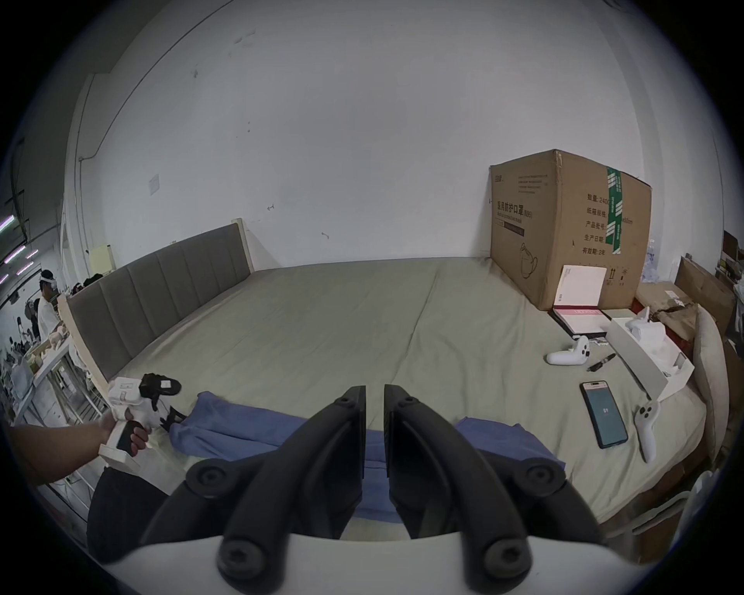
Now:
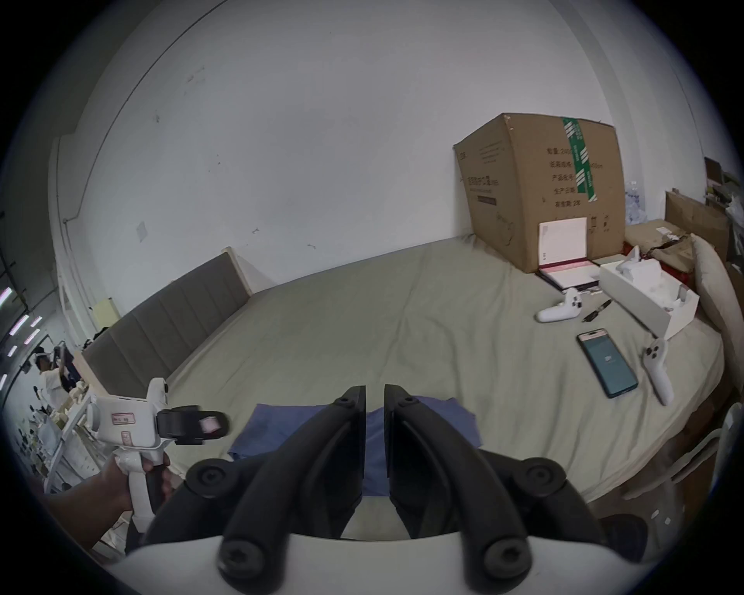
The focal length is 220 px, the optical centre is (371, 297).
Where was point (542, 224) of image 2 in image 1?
[566, 266]
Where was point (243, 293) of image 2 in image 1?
[244, 269]
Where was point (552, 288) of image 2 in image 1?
[563, 330]
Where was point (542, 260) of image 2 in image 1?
[557, 301]
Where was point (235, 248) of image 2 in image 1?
[246, 220]
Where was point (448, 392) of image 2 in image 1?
[456, 417]
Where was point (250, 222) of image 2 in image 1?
[268, 197]
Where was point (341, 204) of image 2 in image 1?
[366, 199]
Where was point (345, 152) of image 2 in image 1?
[380, 148]
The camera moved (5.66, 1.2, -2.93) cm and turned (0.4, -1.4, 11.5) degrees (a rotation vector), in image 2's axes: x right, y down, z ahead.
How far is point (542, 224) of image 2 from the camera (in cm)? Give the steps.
In image 1: (566, 266)
Lens distortion: too large to triangulate
Depth by eye ≈ 50.8 cm
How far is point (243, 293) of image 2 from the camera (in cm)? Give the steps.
In image 1: (244, 269)
Lens distortion: too large to triangulate
Depth by eye ≈ 133.0 cm
